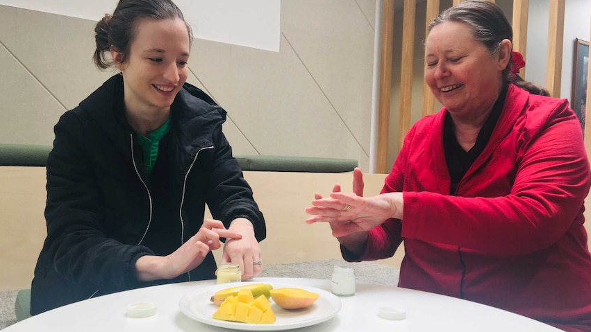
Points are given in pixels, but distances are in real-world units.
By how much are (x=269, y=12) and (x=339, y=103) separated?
3.24ft

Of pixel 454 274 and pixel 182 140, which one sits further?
pixel 182 140

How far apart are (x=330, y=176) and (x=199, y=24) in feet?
4.84

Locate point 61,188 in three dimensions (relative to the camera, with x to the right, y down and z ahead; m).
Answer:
(-0.64, 0.06, 1.30)

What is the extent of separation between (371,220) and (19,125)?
2526 millimetres

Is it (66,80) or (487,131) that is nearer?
(487,131)

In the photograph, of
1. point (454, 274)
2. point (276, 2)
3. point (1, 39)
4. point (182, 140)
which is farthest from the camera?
point (276, 2)

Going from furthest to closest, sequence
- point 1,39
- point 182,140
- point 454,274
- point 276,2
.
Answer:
point 276,2 > point 1,39 > point 182,140 > point 454,274

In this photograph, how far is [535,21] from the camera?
411cm

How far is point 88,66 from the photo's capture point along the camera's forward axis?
304 centimetres

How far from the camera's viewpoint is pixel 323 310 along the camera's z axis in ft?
2.70

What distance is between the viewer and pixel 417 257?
138cm

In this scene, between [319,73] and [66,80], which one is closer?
[66,80]

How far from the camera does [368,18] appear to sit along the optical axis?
169 inches

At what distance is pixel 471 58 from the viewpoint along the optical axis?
132 cm

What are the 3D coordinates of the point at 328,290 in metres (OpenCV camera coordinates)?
(0.07, 0.27, 1.04)

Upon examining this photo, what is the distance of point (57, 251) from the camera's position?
4.00ft

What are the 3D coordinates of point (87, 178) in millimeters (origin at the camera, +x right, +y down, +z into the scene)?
(-607, 36, 1374)

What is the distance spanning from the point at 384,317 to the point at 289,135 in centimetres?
311

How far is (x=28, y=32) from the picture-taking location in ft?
9.37

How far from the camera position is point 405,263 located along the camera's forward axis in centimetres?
144

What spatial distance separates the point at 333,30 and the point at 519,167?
3123mm

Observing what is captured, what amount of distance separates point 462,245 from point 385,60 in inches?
135
